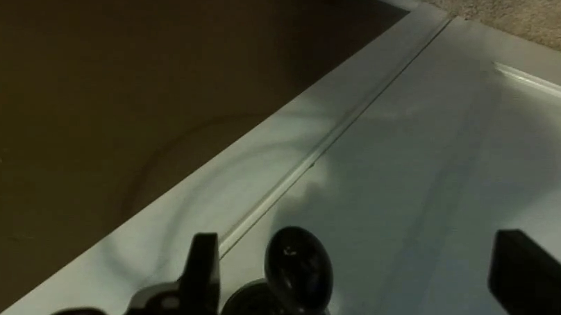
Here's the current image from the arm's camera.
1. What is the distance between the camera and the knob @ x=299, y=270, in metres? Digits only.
0.260
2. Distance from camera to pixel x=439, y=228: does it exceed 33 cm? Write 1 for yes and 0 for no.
1
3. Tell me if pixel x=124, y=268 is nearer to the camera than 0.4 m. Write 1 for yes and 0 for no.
1
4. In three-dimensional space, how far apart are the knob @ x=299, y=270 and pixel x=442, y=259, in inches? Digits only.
7.5
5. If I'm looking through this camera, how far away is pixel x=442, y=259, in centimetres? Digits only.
40.6
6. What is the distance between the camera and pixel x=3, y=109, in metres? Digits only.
0.450
